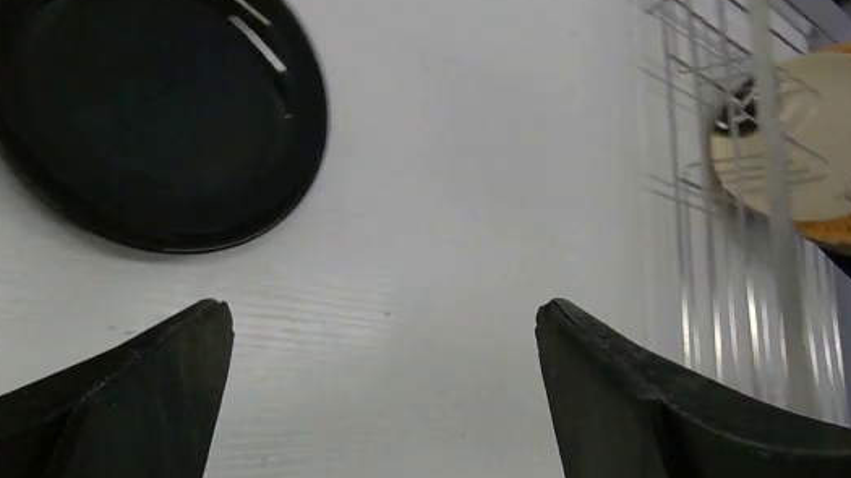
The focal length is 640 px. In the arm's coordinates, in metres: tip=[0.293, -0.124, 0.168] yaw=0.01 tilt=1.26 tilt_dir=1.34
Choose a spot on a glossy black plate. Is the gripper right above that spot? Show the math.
Glossy black plate: at (145, 81)
Going straight down, the gripper lands at: (179, 367)
Error right in the image ≈ -0.031 m
Error up in the image ≈ 0.121 m
Image right, in the arm's axes = (cos(yaw), sin(yaw)) = (cos(0.01), sin(0.01)) = (1.000, 0.010)
Image up, in the arm's axes = (-sin(yaw), cos(yaw)) = (-0.010, 1.000)
Move = error right × image right + error up × image up = -0.031 × (1.000, 0.010) + 0.121 × (-0.010, 1.000) = (-0.032, 0.121) m
Target = tip + move = (0.293, -0.124) + (-0.032, 0.121) = (0.261, -0.003) m
Length of the move = √((-0.032)² + 0.121²) = 0.125 m
Lined up (within 0.02 m)? 0.125 ≥ 0.02, so no
